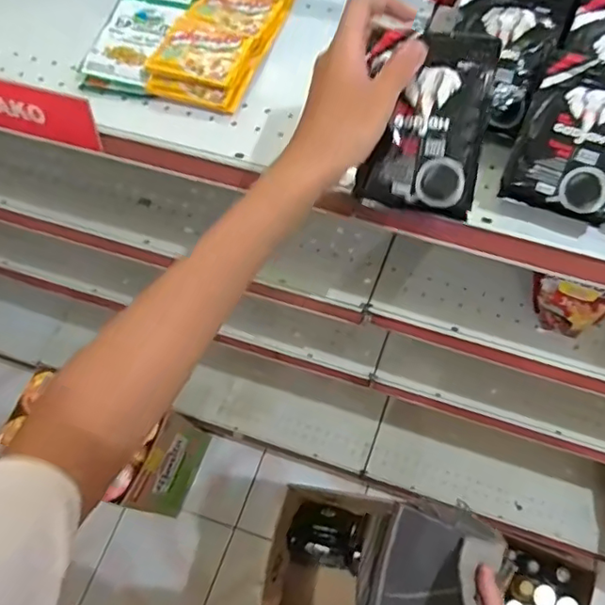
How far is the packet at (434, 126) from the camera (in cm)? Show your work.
Edges: (444, 33), (411, 210)
Physical size ≈ 13.2 cm
Size in pixels = √((444 − 411)² + (210 − 33)²) = 180 px
Focal length ≈ 550 px
Distance from the camera = focal length × physical size / size in pixels = 550 × 13.2 / 180 = 40.3 cm
